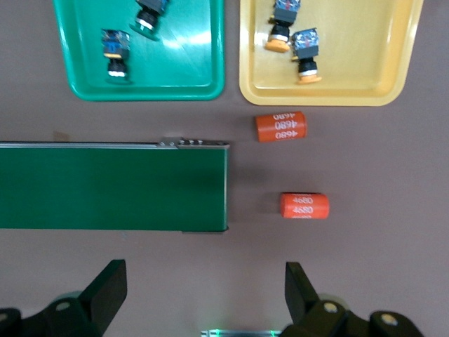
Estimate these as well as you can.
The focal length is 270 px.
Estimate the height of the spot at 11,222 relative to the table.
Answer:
7.4 centimetres
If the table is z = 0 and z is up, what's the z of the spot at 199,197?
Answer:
6.9 centimetres
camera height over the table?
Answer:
48.2 centimetres
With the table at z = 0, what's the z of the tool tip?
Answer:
34.9 centimetres
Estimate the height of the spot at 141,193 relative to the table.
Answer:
7.2 centimetres
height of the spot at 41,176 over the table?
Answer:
7.3 centimetres
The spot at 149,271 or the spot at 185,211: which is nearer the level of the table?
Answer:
The spot at 149,271
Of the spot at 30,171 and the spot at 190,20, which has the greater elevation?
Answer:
The spot at 30,171
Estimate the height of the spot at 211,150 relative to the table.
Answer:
6.8 centimetres
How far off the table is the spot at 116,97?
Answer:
2.2 centimetres
